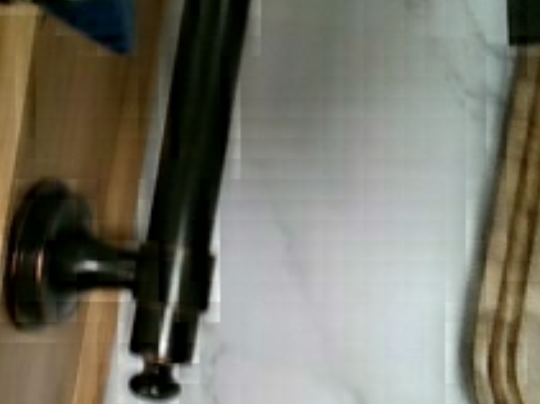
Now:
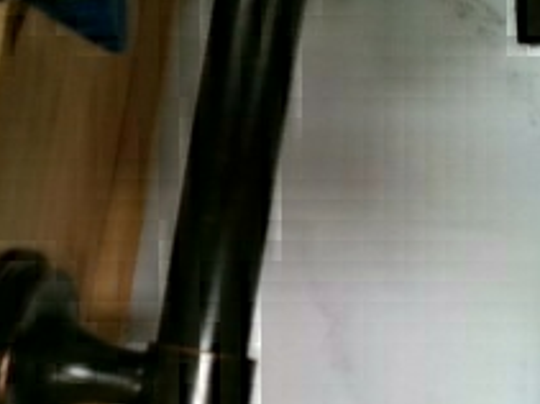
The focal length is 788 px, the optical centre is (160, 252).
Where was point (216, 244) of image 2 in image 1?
[187, 172]
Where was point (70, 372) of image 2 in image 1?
[85, 265]
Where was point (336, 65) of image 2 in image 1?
[294, 33]
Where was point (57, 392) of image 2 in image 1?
[77, 279]
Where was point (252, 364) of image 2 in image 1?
[212, 258]
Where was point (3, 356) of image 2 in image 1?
[40, 251]
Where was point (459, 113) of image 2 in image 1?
[390, 71]
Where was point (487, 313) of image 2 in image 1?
[407, 228]
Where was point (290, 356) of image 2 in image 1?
[257, 265]
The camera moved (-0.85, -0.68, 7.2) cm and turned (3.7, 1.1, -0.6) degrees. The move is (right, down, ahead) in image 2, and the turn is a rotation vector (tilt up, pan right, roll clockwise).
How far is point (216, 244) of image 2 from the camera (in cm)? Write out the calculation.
Same point in image 1: (187, 172)
Lens distortion: small
With the camera's turn undone = (187, 172) rotated by (-3.7, -1.1, 0.6) degrees = (172, 223)
Disparity in x = 172 − 216 = -44 px
Pixels from centre = 172 − 160 = 12 px
Depth = (focal length × move right − pixels from centre × move ahead) ÷ disparity = (788 × (-0.85) − 12 × 7.2) ÷ (-44) = (-669.8 − 86.4) ÷ (-44) = -756.2 ÷ (-44) = 17.2 cm
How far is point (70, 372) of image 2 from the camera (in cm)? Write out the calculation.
Same point in image 1: (85, 265)
Lens distortion: small
With the camera's turn undone = (85, 265) rotated by (-3.7, -1.1, 0.6) degrees = (69, 315)
Disparity in y = 315 − 372 = -57 px
Pixels from centre = 315 − 252 = 63 px
Depth = (focal length × move down − pixels from centre × move ahead) ÷ disparity = (788 × (-0.68) − 63 × 7.2) ÷ (-57) = (-535.84 − 453.6) ÷ (-57) = -989.44 ÷ (-57) = 17.4 cm
